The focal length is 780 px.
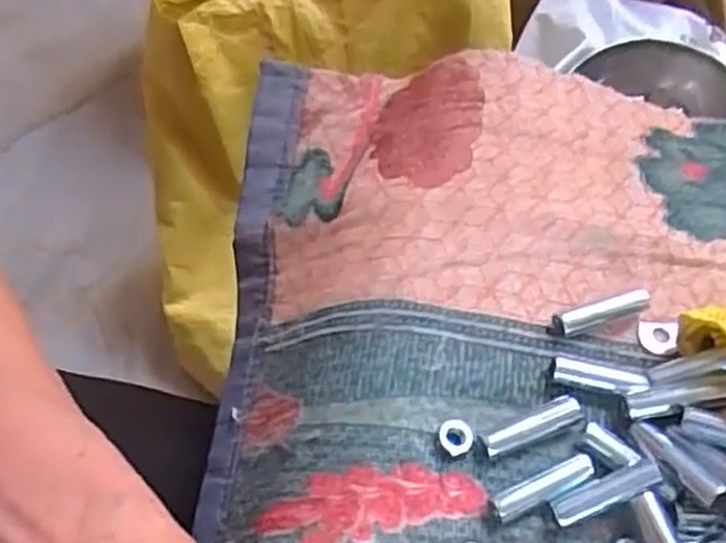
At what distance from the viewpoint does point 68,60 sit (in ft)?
3.147

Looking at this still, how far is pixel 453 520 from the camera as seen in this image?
298 millimetres

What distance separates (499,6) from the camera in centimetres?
64.2

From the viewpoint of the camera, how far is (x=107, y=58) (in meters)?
0.957

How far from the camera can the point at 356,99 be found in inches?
16.56

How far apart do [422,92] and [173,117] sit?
1.149 ft

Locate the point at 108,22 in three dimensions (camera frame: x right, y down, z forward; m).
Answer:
(-0.319, -0.313, 0.972)

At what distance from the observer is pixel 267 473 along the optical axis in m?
0.330

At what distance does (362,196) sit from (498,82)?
0.315ft

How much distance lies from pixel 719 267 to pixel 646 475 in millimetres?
112

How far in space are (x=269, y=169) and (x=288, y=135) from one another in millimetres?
21

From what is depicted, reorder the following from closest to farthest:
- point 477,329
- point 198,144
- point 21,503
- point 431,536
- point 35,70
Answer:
point 21,503
point 431,536
point 477,329
point 198,144
point 35,70

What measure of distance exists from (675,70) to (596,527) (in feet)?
1.374

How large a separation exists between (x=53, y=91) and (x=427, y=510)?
830 mm

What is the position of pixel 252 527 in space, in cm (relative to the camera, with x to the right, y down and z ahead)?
(-4.6, 10.6, 32.1)

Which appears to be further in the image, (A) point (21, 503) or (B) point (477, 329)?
(B) point (477, 329)

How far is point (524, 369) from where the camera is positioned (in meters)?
0.327

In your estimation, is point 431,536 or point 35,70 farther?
point 35,70

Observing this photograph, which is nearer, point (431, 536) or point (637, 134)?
point (431, 536)

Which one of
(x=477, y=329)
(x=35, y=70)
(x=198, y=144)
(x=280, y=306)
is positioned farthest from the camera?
(x=35, y=70)

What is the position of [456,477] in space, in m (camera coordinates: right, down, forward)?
(0.037, 0.081, 0.306)

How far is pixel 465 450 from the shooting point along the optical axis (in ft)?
1.011

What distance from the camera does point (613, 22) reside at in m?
0.701
